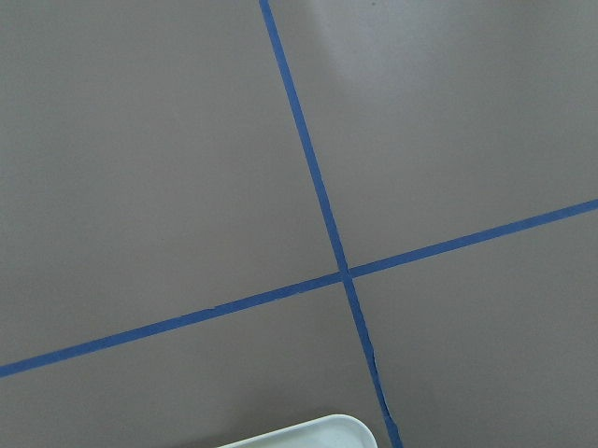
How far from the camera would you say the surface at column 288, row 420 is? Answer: 39.9 centimeters
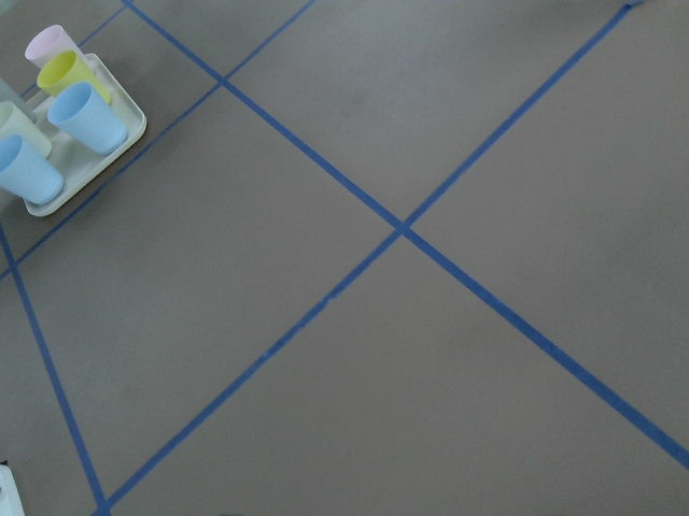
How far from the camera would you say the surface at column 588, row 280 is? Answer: 41.5 centimeters
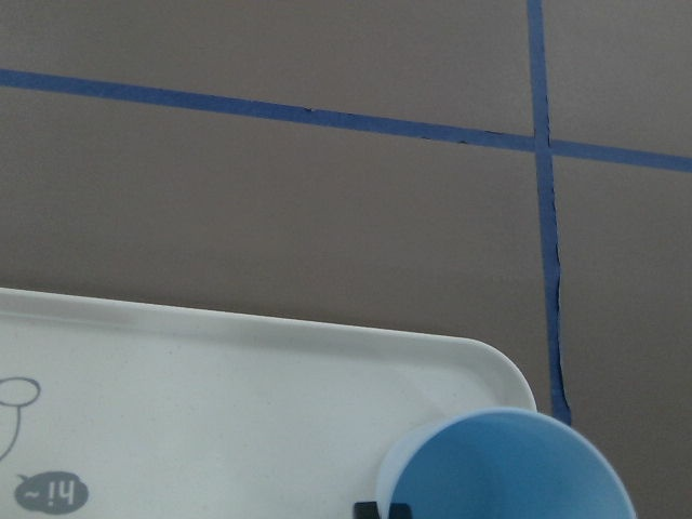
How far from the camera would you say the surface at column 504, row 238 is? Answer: 26.7 centimeters
